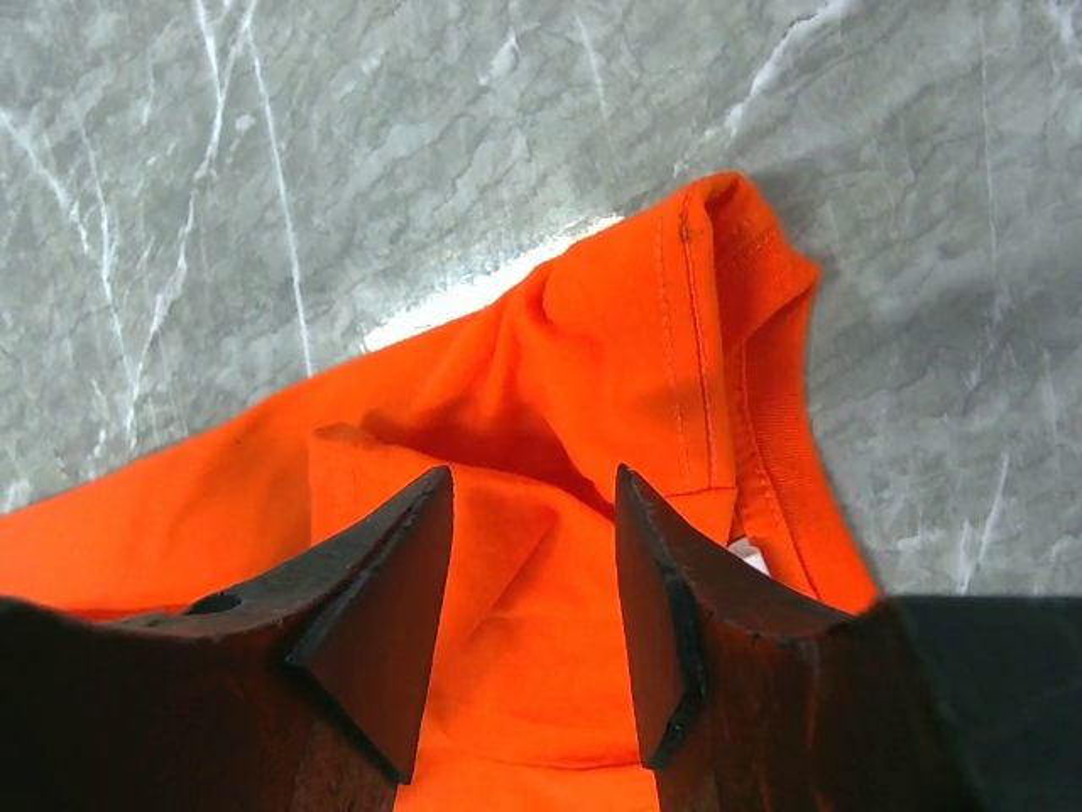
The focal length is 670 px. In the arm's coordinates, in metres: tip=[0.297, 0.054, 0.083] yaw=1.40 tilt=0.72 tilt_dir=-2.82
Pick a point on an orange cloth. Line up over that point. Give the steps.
Orange cloth: pixel (648, 351)
Spot straight below the gripper: (597, 430)
Gap right in the image ≈ 0.015 m
Gap up in the image ≈ 0.024 m
Image right, in the arm's axes = (cos(yaw), sin(yaw)) = (cos(1.40), sin(1.40)) = (0.170, 0.985)
Image up, in the arm's axes = (-sin(yaw), cos(yaw)) = (-0.985, 0.170)
Move = gap right · image right + gap up · image up = 0.015 · (0.170, 0.985) + 0.024 · (-0.985, 0.170) = (-0.021, 0.019) m
New position = tip + move = (0.297, 0.054) + (-0.021, 0.019) = (0.276, 0.073) m
Length of the move = √((-0.021)² + 0.019²) = 0.028 m
Lined up before the move (within 0.02 m)? 0.028 ≥ 0.02, so no
